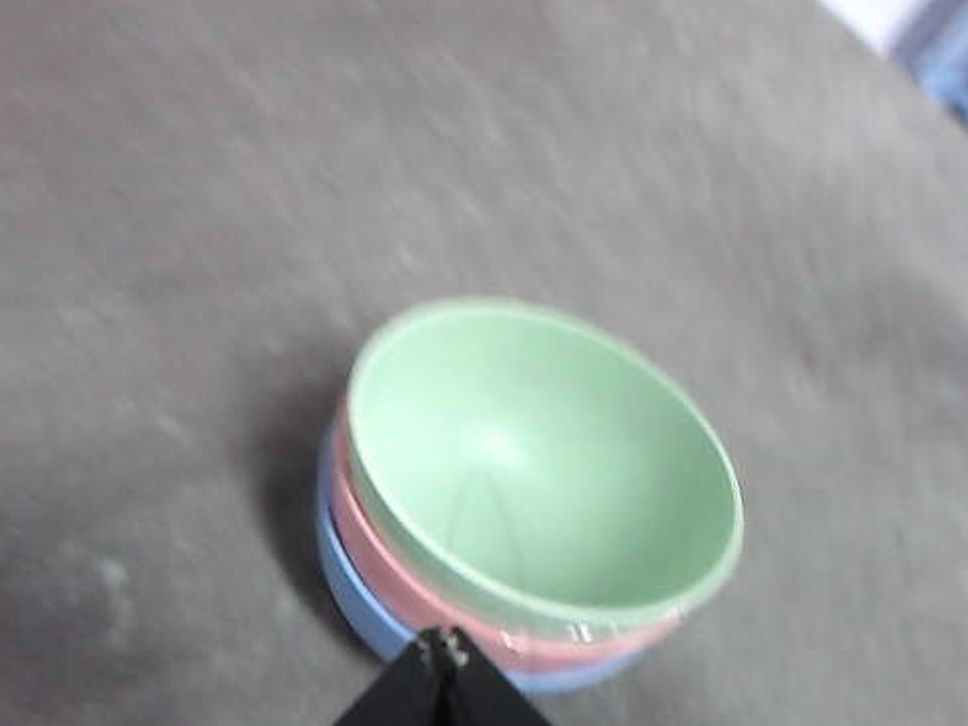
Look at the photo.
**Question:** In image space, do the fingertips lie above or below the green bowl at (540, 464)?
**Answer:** The fingertips appear below the green bowl at (540, 464) in the photo.

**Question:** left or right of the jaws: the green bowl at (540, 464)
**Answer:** Right, I think.

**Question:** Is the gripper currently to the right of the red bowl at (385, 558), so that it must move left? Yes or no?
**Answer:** yes

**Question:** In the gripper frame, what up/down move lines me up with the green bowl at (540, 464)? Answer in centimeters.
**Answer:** The TCP, moving up or down in the gripper's own frame to center on the green bowl at (540, 464), needs to go 6.9 cm down.

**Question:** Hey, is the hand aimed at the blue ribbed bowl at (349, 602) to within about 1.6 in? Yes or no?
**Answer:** no

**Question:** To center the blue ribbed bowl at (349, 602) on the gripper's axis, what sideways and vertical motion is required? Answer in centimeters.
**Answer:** Go 3.4 cm to the left and 8.8 cm down.

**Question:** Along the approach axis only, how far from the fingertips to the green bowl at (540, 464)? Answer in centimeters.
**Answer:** The green bowl at (540, 464) is 27.5 cm ahead.

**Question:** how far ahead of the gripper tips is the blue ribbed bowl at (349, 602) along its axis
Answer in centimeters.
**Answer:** About 18.0 cm.

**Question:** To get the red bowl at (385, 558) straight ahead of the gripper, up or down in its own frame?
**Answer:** In the gripper frame, pointing straight at the red bowl at (385, 558) requires the gripper to move down.

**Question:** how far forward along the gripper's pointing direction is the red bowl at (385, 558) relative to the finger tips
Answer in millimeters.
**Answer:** 159 mm or so.

